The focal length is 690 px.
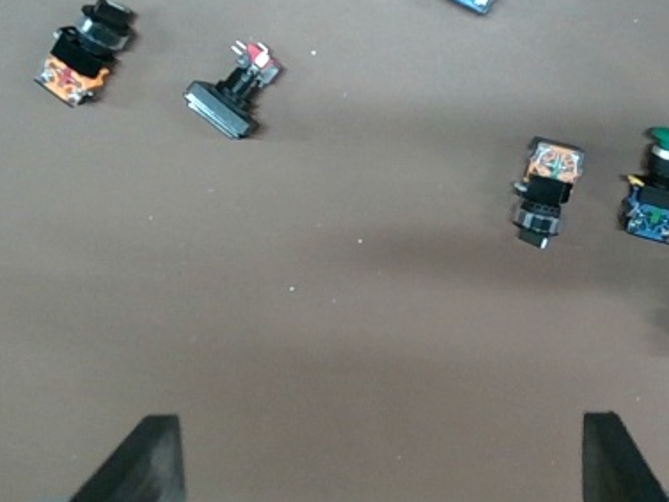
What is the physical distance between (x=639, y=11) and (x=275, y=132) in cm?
27.6

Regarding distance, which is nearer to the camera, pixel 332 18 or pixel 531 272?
pixel 332 18

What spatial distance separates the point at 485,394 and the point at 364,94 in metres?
0.26

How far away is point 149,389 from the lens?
60.6 cm

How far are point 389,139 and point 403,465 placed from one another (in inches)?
10.91

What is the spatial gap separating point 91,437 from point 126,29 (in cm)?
34.6

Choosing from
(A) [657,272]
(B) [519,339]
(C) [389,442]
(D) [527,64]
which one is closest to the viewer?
(D) [527,64]

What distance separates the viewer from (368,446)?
23.25 inches

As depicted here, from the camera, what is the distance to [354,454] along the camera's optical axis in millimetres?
596

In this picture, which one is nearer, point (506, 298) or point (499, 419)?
point (506, 298)

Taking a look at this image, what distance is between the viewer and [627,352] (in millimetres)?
526

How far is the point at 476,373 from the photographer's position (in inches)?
21.77

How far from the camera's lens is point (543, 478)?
574 mm

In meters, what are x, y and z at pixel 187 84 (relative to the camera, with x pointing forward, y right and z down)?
(0.515, -0.107, -0.124)

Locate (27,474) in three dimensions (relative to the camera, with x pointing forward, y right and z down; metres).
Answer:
(0.653, -0.263, 0.192)

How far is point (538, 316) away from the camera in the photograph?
529 mm

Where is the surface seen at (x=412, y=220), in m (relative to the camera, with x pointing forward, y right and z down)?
(0.521, 0.060, -0.023)

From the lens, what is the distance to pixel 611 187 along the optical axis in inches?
19.14

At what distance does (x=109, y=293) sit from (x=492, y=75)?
348 mm

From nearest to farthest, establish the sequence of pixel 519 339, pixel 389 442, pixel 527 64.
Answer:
pixel 527 64 < pixel 519 339 < pixel 389 442

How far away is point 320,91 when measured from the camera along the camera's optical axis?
50.0 cm

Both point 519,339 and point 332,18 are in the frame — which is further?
point 519,339

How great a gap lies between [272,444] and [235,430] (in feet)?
0.11
